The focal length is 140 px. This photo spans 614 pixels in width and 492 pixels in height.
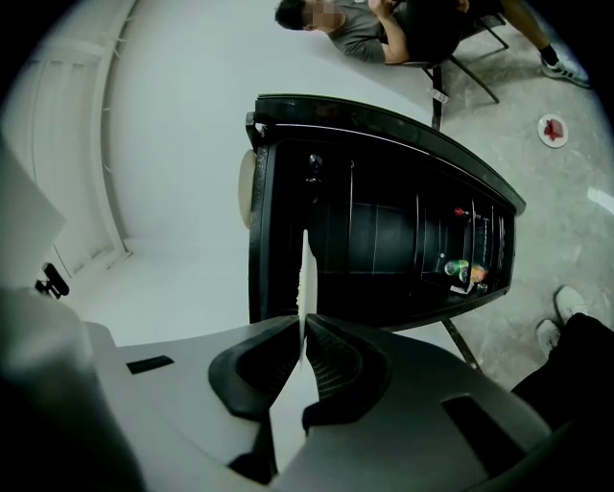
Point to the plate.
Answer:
[304, 279]

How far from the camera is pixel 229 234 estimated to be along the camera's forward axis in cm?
95.1

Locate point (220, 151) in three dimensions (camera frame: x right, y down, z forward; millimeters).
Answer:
(-522, -561, 699)

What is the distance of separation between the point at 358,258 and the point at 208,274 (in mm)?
954

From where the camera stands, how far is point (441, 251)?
1.844ft

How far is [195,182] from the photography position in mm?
768

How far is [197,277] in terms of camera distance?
0.842m

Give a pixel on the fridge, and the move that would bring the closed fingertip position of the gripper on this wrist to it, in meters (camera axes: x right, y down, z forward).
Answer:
(383,241), offset (0.312, -0.068, 0.438)

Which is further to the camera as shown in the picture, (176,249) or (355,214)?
(176,249)

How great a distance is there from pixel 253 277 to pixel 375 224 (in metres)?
0.489

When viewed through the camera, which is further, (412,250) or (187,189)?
(187,189)

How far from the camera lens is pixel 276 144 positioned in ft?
0.703

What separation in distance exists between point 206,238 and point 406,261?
124.5 cm

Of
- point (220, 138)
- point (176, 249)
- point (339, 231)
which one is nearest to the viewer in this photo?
point (339, 231)

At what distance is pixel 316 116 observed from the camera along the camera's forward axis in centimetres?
18.4

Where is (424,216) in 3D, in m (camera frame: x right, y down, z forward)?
(0.521, -0.128, 0.538)

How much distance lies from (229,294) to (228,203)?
57.2cm

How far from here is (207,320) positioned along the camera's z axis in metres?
0.602

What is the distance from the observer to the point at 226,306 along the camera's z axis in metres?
0.696

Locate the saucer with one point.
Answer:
(553, 141)
